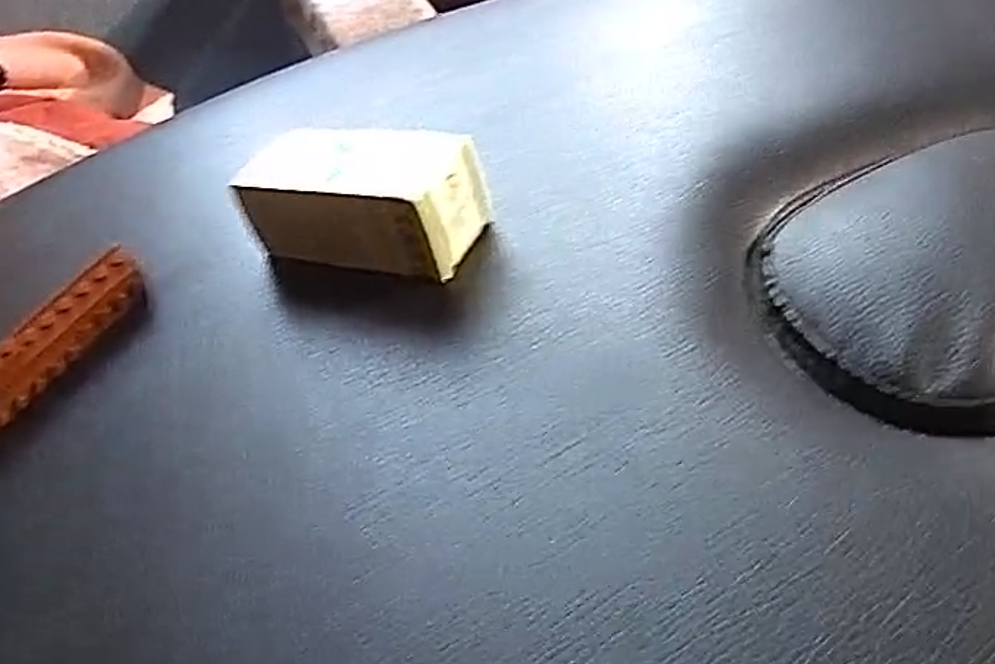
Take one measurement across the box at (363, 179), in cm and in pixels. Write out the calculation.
True size ~ 4.3 cm
Edge pixels: (352, 267), (370, 129)
Size in pixels = sqrt((370 - 352)**2 + (267 - 129)**2) = 139 px
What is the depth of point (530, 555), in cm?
19.1
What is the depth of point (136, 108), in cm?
79.3
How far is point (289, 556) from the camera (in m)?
0.207
